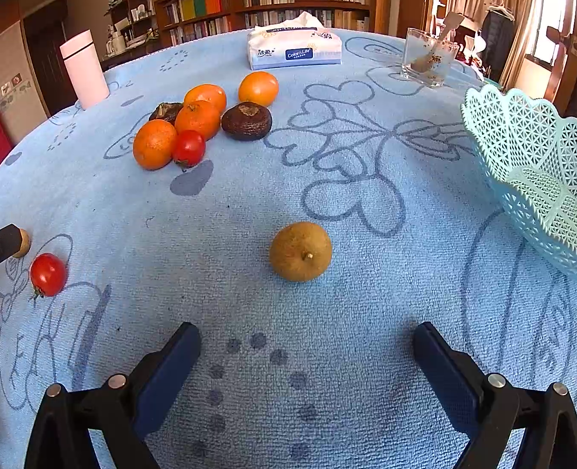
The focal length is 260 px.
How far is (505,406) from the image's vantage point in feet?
0.135

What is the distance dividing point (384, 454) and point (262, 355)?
0.065m

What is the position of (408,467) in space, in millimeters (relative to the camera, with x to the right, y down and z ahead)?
(45, 88, 62)

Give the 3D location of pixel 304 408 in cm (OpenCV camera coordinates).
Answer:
(0.5, 6.6, 8.4)

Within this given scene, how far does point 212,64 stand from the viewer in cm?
34.4

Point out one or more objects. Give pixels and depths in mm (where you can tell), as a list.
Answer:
- tomato (189,147): 171 mm
- spoon (428,57): 245 mm
- pale green lattice basket (563,181)
- tissue pack (294,47): 285 mm
- tan fruit (300,252): 106 mm

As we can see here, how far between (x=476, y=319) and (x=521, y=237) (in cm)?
8.1

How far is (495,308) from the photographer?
0.101 metres

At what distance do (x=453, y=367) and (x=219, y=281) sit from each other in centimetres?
10.7

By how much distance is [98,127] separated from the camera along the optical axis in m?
0.259

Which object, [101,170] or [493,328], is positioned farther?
[101,170]

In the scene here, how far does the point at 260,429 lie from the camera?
78 millimetres

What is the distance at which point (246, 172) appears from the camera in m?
0.172

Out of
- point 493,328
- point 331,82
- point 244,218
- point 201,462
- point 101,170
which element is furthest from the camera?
point 331,82

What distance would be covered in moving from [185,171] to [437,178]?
0.179 metres

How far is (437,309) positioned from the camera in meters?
0.106

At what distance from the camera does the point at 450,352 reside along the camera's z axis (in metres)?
0.072

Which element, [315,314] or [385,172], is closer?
[315,314]
